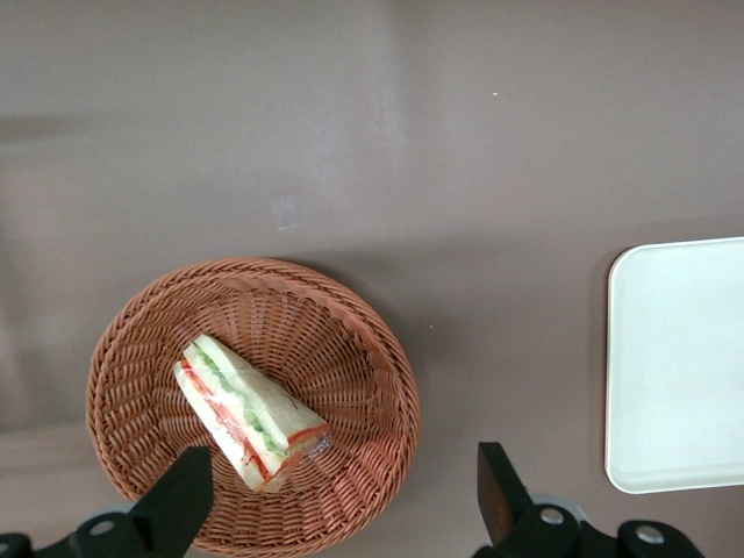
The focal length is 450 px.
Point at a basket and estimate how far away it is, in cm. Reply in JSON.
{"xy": [140, 337], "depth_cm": 40.4}
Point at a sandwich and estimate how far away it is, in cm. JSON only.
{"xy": [250, 409], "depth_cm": 36.2}
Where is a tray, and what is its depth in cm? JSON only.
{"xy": [680, 359], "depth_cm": 45.6}
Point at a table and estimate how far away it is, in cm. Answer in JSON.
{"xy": [466, 141], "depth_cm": 41.8}
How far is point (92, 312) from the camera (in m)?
0.442
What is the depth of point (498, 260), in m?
0.438
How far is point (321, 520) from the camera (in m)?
0.444
